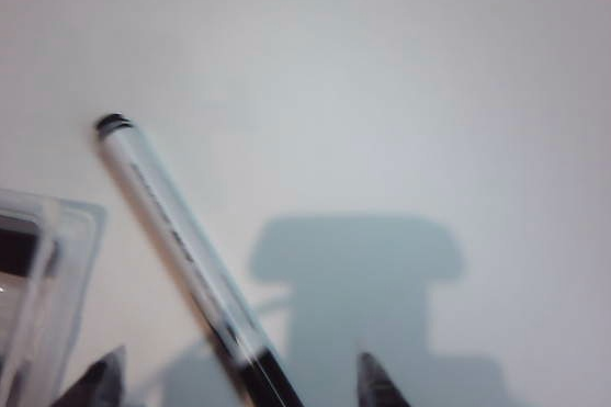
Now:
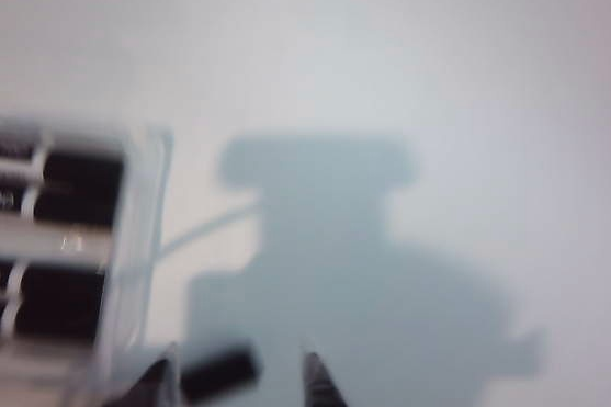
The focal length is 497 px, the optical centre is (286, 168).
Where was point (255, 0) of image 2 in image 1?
[179, 76]
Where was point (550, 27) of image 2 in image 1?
[477, 95]
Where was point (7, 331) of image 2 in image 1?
out of view
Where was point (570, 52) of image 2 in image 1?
[500, 118]
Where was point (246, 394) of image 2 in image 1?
out of view
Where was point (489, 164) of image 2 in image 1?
[416, 232]
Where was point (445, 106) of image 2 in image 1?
[369, 174]
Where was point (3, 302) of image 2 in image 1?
out of view
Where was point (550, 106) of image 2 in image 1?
[479, 173]
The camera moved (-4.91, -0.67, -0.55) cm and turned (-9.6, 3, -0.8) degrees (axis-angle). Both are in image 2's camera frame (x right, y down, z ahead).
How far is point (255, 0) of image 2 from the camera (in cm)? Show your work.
Same point in image 1: (179, 76)
Lens distortion: small
Corrected for the turn = (179, 76) rotated by (9.6, -3, 0.8) degrees = (148, -17)
Parallax in x = 148 - 255 = -107 px
Pixels from centre = 148 - 286 = -138 px
Depth = (focal length * move right - pixels from centre * move ahead) / parallax = (497 * (-4.91) - (-138) * (-0.55)) / (-107) = (-2440.27 - 75.9) / (-107) = -2516.17 / (-107) = 23.5 cm
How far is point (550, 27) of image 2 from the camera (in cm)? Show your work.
Same point in image 1: (477, 95)
Lens distortion: small
Corrected for the turn = (477, 95) rotated by (9.6, -3, 0.8) degrees = (456, 12)
Parallax in x = 456 - 550 = -94 px
Pixels from centre = 456 - 286 = 170 px
Depth = (focal length * move right - pixels from centre * move ahead) / parallax = (497 * (-4.91) - 170 * (-0.55)) / (-94) = (-2440.27 - (-93.5)) / (-94) = -2346.77 / (-94) = 25.0 cm
